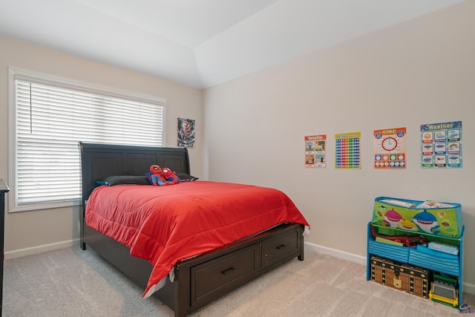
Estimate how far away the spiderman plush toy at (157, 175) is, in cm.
335.0
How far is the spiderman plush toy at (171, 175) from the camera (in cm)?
346.1
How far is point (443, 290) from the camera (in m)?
1.972
